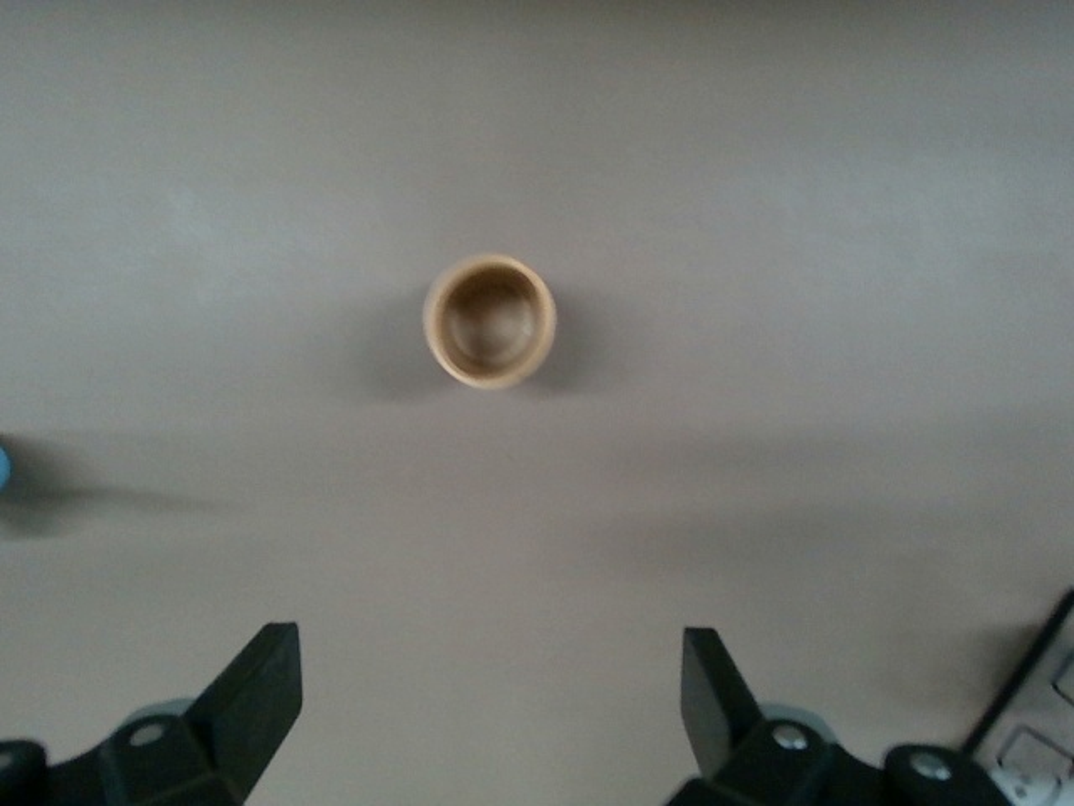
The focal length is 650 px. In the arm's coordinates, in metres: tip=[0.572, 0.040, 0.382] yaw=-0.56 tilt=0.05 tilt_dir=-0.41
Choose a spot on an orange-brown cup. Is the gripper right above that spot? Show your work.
Orange-brown cup: pixel (489, 319)
Spot straight below the gripper: (501, 427)
Error right in the image ≈ -0.009 m
Error up in the image ≈ 0.089 m
Image right, in the arm's axes = (cos(yaw), sin(yaw)) = (cos(-0.56), sin(-0.56)) = (0.847, -0.531)
Image up, in the arm's axes = (-sin(yaw), cos(yaw)) = (0.531, 0.847)
Move = error right × image right + error up × image up = -0.009 × (0.847, -0.531) + 0.089 × (0.531, 0.847) = (0.040, 0.080) m
New position = tip + move = (0.572, 0.040) + (0.040, 0.080) = (0.612, 0.120) m
Length of the move = √(0.040² + 0.080²) = 0.089 m
Lined up (within 0.02 m)? 0.089 ≥ 0.02, so no
